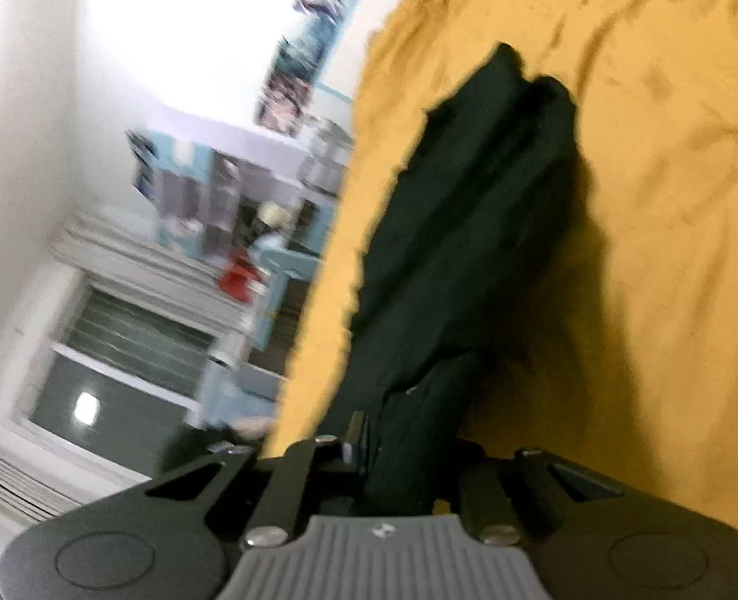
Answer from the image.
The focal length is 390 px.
point (285, 341)–point (144, 53) distance (cm) = 243
point (434, 25) camera depth (cm) = 128
true distance point (342, 247) to point (177, 328) (cm) = 248
distance camera to point (555, 11) (cm) = 36
